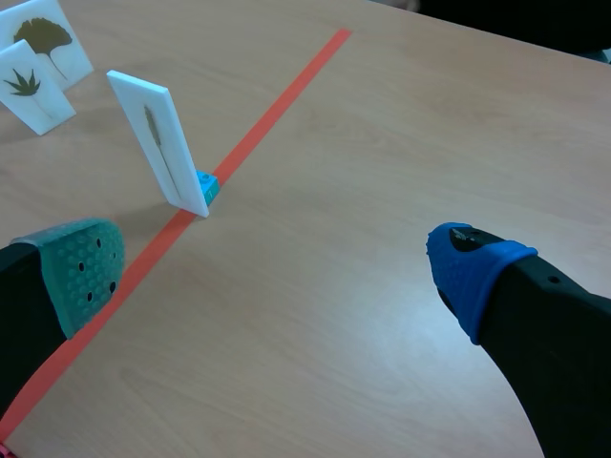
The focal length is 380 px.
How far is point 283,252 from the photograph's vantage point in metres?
0.360

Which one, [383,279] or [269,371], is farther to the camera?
[383,279]

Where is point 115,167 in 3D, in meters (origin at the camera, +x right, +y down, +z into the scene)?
(-0.219, -0.067, 0.413)

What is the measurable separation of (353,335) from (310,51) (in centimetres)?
40.5

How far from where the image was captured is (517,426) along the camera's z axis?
0.929 feet

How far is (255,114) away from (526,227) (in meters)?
0.331

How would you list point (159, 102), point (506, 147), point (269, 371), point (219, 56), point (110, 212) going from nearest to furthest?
point (159, 102) → point (269, 371) → point (110, 212) → point (506, 147) → point (219, 56)

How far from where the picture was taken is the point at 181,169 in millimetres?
322

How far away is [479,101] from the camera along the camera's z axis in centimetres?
47.8

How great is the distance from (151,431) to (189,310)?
0.316 feet

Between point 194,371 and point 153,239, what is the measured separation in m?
0.138

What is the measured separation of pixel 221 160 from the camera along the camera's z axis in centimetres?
42.1

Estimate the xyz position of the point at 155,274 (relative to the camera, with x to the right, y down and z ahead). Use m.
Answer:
(-0.146, 0.044, 0.347)

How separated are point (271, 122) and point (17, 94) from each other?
0.892 feet

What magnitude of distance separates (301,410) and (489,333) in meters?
0.234

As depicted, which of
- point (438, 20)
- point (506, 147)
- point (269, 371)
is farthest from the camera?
point (438, 20)

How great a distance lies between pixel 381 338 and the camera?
318 mm

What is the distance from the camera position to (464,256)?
0.097 m

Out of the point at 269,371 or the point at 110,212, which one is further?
the point at 110,212

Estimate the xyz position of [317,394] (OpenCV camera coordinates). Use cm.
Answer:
(0.5, 13.2, 29.4)

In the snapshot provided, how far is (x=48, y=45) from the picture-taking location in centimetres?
43.5

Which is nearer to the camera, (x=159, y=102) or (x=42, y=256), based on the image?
(x=42, y=256)

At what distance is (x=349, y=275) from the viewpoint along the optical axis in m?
0.349
